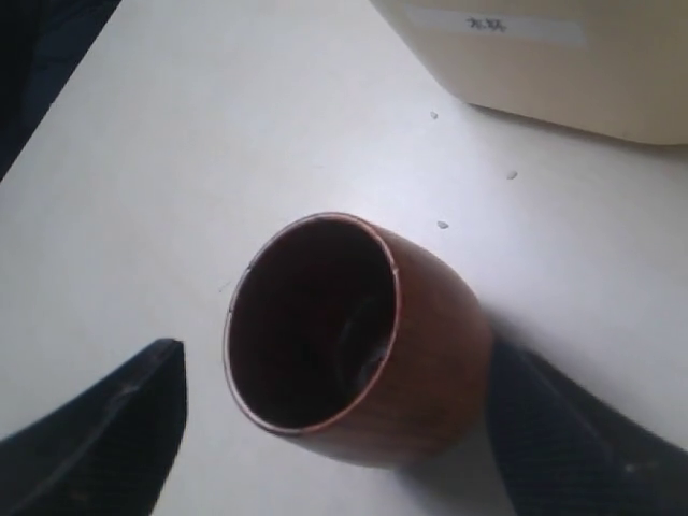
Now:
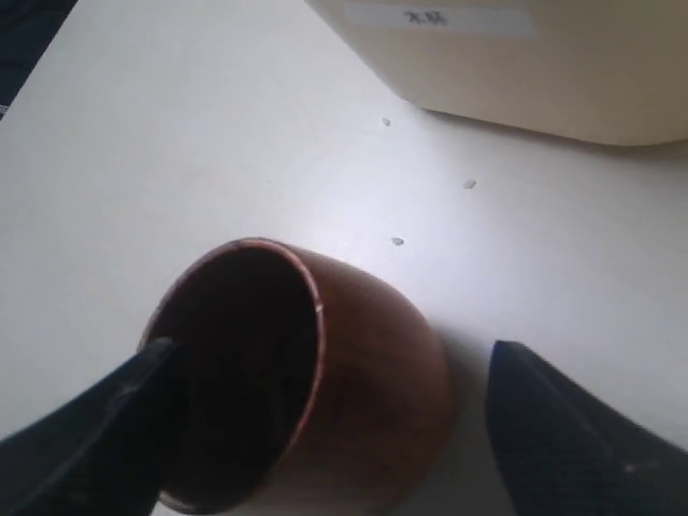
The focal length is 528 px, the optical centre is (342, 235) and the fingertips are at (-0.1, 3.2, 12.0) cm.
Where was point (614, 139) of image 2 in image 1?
[648, 138]
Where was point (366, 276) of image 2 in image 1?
[426, 252]
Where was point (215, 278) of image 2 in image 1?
[296, 247]
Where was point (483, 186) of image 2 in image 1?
[524, 177]
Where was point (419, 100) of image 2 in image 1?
[467, 97]
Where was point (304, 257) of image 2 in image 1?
[378, 230]
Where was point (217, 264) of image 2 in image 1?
[301, 234]
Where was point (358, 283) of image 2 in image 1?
[422, 255]
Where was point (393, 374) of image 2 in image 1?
[453, 333]
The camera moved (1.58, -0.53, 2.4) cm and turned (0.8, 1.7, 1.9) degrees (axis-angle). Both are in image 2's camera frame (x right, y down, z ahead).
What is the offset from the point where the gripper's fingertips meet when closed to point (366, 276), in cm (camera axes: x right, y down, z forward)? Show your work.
In image 1: (426, 252)
Lens distortion: small
Corrected for the turn = (426, 252) rotated by (-0.8, -1.7, -1.9) degrees = (411, 257)
Parallax in x = 411 - 366 = 45 px
Pixels from centre = 411 - 342 = 69 px
Depth = (focal length · move right - pixels from centre · move ahead) / parallax = (528 · 1.58 - 69 · 2.4) / 45 = (834.24 - 165.6) / 45 = 668.64 / 45 = 14.9 cm
Right of the camera = (x - centre x) · depth / focal length = (366 - 342) · 14.9 / 528 = 0.7 cm
Down from the camera = (y - centre y) · depth / focal length = (276 - 235) · 14.9 / 528 = 1.2 cm
From the fingertips = (right, down, depth) - fingertips = (0.7, 1.2, 14.9) - (-0.1, 3.2, 12.0) = (0.8, -2.0, 2.9) cm
Between the fingers? no
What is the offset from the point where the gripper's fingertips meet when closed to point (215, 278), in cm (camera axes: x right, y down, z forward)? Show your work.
In image 1: (296, 247)
Lens distortion: small
Corrected for the turn = (296, 247) rotated by (-0.8, -1.7, -1.9) degrees = (281, 256)
Parallax in x = 281 - 215 = 66 px
Pixels from centre = 281 - 342 = -61 px
Depth = (focal length · move right - pixels from centre · move ahead) / parallax = (528 · 1.58 - (-61) · 2.4) / 66 = (834.24 - (-146.4)) / 66 = 980.64 / 66 = 14.9 cm
Right of the camera = (x - centre x) · depth / focal length = (215 - 342) · 14.9 / 528 = -3.6 cm
Down from the camera = (y - centre y) · depth / focal length = (278 - 235) · 14.9 / 528 = 1.2 cm
From the fingertips = (right, down, depth) - fingertips = (-3.6, 1.2, 14.9) - (-0.1, 3.2, 12.0) = (-3.5, -2.0, 2.9) cm
Between the fingers? no
